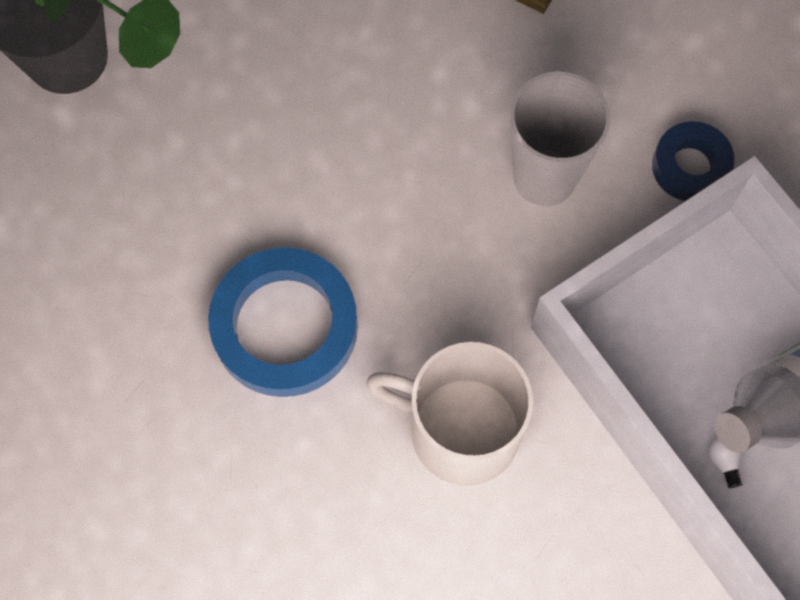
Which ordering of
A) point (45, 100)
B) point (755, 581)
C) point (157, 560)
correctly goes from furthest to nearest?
point (45, 100)
point (157, 560)
point (755, 581)

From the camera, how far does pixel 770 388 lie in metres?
0.889

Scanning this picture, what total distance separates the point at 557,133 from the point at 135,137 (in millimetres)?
345

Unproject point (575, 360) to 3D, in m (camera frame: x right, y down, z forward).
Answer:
(0.129, 0.045, 0.941)

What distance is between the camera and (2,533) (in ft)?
3.125

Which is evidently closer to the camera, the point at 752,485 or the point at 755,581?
the point at 755,581

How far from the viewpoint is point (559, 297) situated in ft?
3.049

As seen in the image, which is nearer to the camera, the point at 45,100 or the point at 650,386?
the point at 650,386

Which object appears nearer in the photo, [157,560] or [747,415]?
[747,415]

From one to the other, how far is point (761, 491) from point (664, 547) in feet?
0.279

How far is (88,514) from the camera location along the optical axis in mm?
957

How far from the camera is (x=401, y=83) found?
1068mm

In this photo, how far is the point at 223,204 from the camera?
40.74 inches

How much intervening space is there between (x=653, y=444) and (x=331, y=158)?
1.159 ft

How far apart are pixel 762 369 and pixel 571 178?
20.1 centimetres

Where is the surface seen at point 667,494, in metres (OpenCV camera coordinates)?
(0.194, 0.141, 0.928)

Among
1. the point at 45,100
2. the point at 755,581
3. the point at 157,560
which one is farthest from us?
the point at 45,100

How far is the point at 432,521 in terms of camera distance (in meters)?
0.954

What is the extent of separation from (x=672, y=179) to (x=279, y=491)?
0.395 meters

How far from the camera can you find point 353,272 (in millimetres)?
1016

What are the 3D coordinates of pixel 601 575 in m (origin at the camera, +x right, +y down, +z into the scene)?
(0.148, 0.203, 0.941)

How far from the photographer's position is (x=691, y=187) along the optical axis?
1017 mm

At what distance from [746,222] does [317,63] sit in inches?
14.78
